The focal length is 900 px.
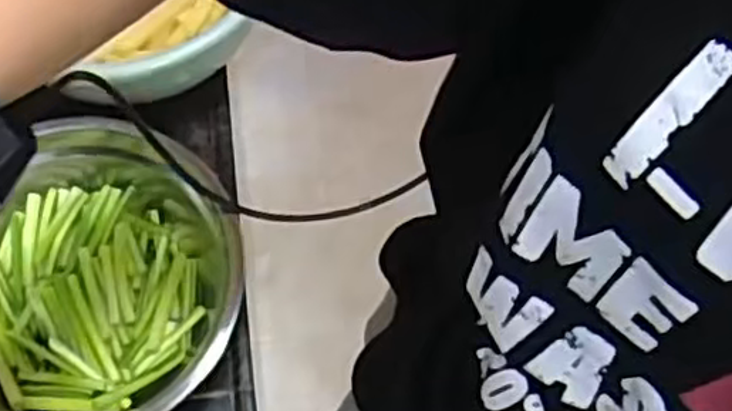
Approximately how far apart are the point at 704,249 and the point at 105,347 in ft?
1.30

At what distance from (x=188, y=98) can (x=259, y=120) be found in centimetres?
80.2

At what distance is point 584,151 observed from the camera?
0.973 ft

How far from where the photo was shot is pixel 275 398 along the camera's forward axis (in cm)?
130.1

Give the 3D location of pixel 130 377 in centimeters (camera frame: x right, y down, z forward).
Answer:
(-15.0, 10.9, 55.3)

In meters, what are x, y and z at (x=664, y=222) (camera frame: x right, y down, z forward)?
(0.088, 0.006, 0.280)

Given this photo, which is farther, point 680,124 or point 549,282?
point 549,282

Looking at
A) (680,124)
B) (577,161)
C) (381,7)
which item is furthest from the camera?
(381,7)

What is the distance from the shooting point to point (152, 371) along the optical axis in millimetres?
559

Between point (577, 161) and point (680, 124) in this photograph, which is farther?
point (577, 161)

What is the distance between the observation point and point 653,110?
0.27 meters

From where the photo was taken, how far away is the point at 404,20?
1.128ft

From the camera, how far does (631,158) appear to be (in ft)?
0.92

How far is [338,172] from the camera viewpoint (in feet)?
5.06

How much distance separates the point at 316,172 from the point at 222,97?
2.845 feet

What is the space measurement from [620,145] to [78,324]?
0.39m

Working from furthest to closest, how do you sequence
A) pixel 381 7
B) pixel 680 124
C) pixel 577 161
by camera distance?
pixel 381 7
pixel 577 161
pixel 680 124

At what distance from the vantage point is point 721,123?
0.26 metres

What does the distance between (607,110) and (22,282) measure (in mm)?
411

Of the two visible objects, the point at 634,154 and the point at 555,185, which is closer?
the point at 634,154

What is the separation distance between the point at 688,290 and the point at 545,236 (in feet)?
0.19

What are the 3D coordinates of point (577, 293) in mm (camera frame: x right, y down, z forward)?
(77, 33, 340)

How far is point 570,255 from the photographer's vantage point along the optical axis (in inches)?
12.90
